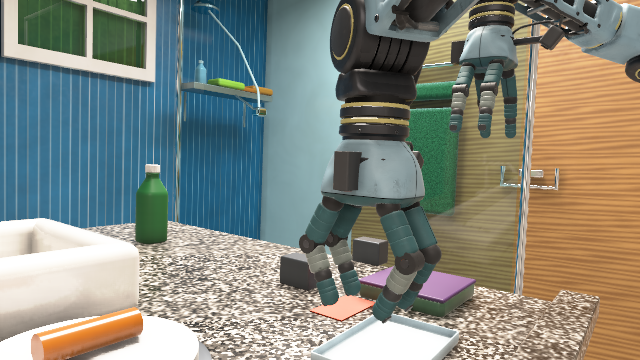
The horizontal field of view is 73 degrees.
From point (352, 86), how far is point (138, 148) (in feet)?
8.53

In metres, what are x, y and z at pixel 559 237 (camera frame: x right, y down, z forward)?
(1.214, 0.291, 2.187)

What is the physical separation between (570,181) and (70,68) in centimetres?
266.6

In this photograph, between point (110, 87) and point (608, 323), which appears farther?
point (110, 87)

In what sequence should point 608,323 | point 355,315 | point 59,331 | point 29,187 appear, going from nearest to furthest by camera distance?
point 59,331 < point 355,315 < point 608,323 < point 29,187

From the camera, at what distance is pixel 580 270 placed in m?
2.13

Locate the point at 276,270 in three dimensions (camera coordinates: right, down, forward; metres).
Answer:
(-0.076, 0.159, 0.759)

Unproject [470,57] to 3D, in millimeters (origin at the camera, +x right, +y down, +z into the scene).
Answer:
(202, -165, 580)

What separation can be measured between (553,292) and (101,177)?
255.1 centimetres

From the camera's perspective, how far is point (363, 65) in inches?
13.67

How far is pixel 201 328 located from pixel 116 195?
2.35 meters

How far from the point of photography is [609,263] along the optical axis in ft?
6.76

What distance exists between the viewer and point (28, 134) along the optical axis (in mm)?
2199

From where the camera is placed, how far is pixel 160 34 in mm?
2743

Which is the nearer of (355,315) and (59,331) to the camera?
(59,331)

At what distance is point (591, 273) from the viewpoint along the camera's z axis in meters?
2.11

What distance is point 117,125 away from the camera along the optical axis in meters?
2.56

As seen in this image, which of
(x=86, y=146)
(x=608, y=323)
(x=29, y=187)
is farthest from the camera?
(x=86, y=146)

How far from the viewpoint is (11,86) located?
212.8 cm

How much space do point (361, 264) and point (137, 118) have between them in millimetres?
2257

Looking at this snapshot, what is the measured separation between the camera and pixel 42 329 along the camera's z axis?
0.40 meters

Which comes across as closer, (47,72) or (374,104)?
(374,104)

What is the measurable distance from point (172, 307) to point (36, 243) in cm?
24.7
